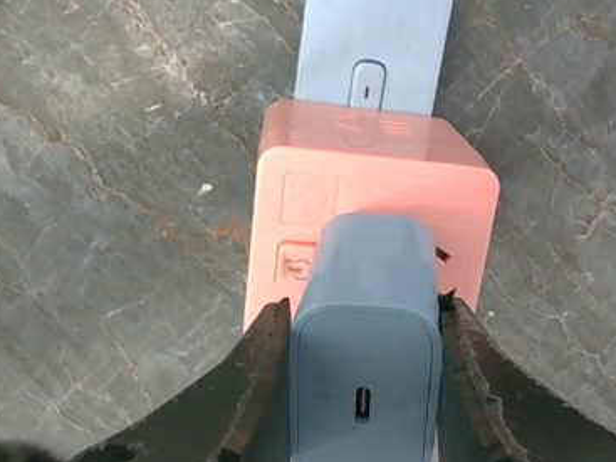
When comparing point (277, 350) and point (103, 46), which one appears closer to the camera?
point (277, 350)

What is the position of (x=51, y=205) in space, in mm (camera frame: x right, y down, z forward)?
(-89, -9, 264)

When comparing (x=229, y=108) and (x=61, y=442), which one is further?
(x=61, y=442)

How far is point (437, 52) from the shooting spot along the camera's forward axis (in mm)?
220

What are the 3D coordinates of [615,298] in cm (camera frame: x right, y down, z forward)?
(12.7, 2.8, 28.9)

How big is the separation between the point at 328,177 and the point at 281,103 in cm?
5.7

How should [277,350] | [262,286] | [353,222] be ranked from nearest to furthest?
[277,350] < [353,222] < [262,286]

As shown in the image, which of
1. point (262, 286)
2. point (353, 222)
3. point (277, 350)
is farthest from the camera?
point (262, 286)

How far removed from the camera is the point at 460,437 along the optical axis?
0.272 feet

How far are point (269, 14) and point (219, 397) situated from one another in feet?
0.569

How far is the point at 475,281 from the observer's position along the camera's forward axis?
18.2cm

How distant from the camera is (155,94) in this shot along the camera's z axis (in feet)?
0.820

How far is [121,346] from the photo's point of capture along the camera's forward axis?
11.31 inches

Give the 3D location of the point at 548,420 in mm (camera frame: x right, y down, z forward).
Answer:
(28, 22, 83)

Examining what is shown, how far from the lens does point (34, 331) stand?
0.283 m

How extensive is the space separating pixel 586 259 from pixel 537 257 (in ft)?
0.068

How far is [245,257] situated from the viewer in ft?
0.901

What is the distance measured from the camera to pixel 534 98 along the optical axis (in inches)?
10.03

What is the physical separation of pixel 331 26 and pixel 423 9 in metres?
0.028

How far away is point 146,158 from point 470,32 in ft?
0.394

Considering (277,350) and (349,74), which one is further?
(349,74)

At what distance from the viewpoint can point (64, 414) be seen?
298 mm
